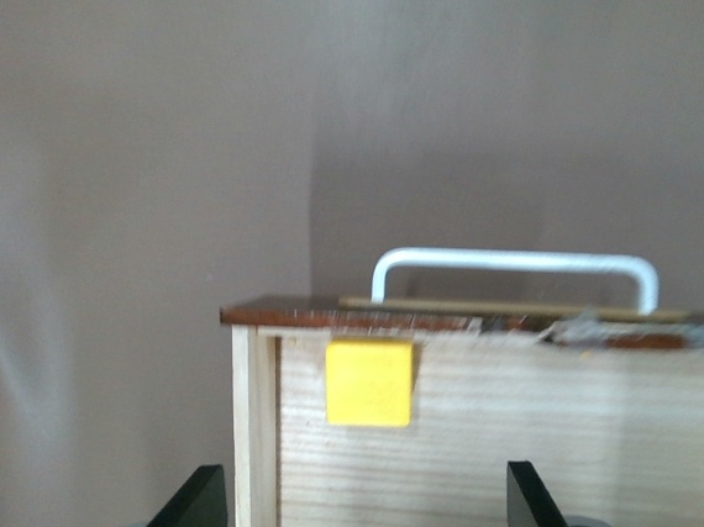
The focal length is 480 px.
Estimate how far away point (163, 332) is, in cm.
43.4
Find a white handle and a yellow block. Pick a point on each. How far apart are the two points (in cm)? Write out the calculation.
White handle: pixel (637, 268), depth ≈ 27.7 cm
Yellow block: pixel (368, 370), depth ≈ 27.7 cm
Gap in the image plane ≈ 16.8 cm
Depth gap = 27.7 - 27.7 = 0.0 cm
Total distance = √(gap in the image plane² + depth gap²) = √(16.8² + 0.0²) = 16.8 cm
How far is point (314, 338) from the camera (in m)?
0.327
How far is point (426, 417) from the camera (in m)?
0.332
